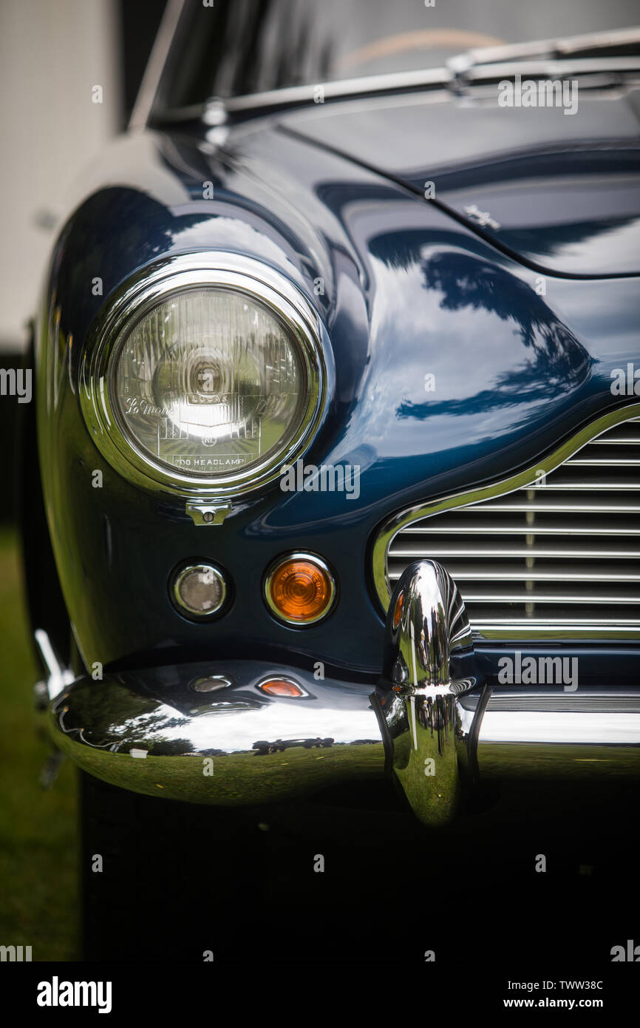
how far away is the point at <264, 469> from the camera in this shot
About 1149 millimetres.
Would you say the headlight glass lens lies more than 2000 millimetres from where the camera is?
No.
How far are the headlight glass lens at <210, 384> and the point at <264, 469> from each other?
roughly 85 millimetres
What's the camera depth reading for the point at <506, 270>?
Close to 1211 millimetres.
